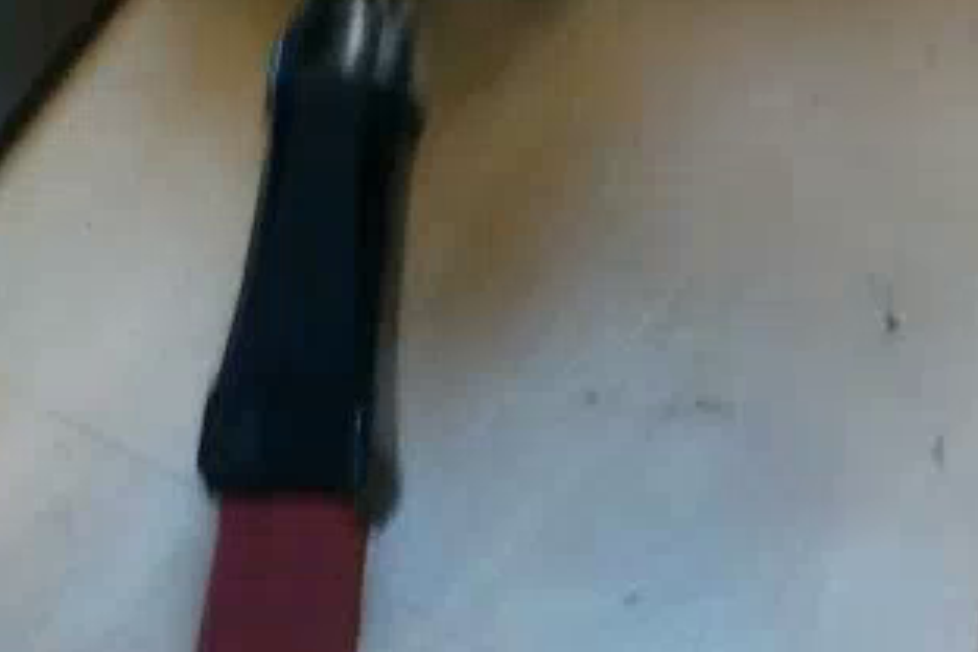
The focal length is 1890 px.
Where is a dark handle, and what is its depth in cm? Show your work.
Location: (293, 405)
Endpoints: (293, 493), (329, 62)
Apparent size = √((329 - 293)² + (493 - 62)²) = 433 px
Physical size ≈ 6.7 cm
Distance = focal length × physical size / apparent size = 1890 × 6.7 / 433 = 29.2 cm
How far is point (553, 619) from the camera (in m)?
0.348
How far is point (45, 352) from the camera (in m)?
0.385
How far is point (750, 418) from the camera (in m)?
0.359
